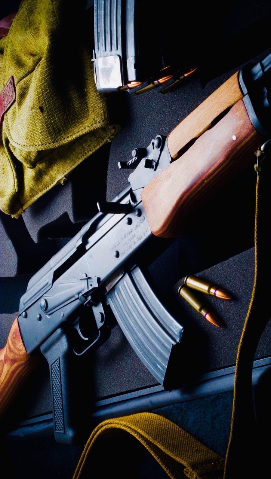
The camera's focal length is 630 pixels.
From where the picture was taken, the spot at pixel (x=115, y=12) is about 61 cm away.
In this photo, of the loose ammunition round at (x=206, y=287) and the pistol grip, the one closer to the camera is the loose ammunition round.
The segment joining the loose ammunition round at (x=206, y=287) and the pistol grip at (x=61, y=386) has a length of 23 cm.
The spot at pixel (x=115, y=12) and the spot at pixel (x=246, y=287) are 29 cm apart.
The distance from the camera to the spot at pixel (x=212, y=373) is 59 cm.
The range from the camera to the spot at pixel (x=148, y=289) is 62 cm.
